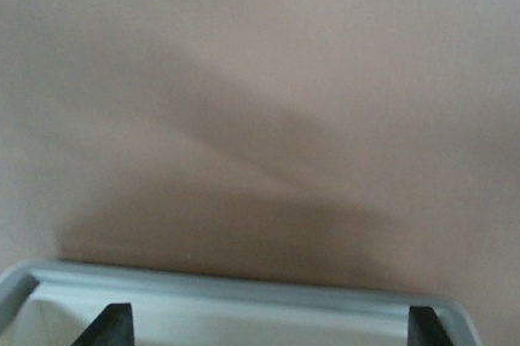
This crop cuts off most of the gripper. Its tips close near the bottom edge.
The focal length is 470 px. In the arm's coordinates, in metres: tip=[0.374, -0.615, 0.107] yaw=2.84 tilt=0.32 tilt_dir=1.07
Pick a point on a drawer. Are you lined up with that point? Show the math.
Drawer: pixel (249, 301)
Where the gripper would land: (294, 183)
Gap right in the picture: about -0.029 m
Gap up in the picture: about -0.073 m
Picture right, in the arm's axes = (cos(yaw), sin(yaw)) = (cos(2.84), sin(2.84)) = (-0.955, 0.297)
Picture up, in the arm's axes = (-sin(yaw), cos(yaw)) = (-0.297, -0.955)
Move = gap right * picture right + gap up * picture up = -0.029 * (-0.955, 0.297) + (-0.073) * (-0.297, -0.955) = (0.049, 0.061) m
Goal = tip + move = (0.374, -0.615) + (0.049, 0.061) = (0.423, -0.554) m
Distance to move = sqrt(0.049^2 + 0.061^2) = 0.078 m
Lined up (within 0.02 m)? 0.078 >= 0.02, so no
